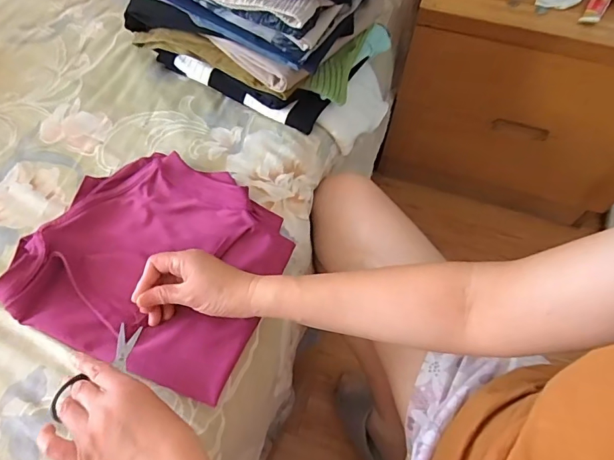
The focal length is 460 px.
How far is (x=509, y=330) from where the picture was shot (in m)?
0.38

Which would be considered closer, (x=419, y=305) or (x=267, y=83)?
(x=419, y=305)

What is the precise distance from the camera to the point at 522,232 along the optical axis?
1.11 metres

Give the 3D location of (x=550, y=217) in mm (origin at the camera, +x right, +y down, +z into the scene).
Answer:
(563, -32, 1112)

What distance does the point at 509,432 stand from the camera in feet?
1.27

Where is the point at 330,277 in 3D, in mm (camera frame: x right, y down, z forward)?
(23, 48, 479)

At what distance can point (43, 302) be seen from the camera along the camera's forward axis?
19.60 inches

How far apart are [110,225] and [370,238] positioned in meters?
0.34

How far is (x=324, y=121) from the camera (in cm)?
67.0

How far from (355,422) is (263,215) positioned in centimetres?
45.1

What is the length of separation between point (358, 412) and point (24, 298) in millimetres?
570

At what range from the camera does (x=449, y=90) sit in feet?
2.92

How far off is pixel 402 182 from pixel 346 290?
2.496ft

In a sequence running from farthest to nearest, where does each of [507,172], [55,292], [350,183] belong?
[507,172] → [350,183] → [55,292]

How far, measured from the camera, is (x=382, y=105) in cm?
77.7

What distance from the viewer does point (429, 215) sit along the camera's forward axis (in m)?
1.12

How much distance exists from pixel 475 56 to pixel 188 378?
27.44 inches

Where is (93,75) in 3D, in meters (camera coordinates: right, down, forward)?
(-0.341, -0.246, 0.700)

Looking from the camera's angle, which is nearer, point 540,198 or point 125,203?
point 125,203

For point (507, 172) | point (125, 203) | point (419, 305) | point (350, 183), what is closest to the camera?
point (419, 305)

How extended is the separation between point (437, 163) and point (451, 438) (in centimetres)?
71.5

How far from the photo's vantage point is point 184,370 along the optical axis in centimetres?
48.7

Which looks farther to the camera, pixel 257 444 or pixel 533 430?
pixel 257 444
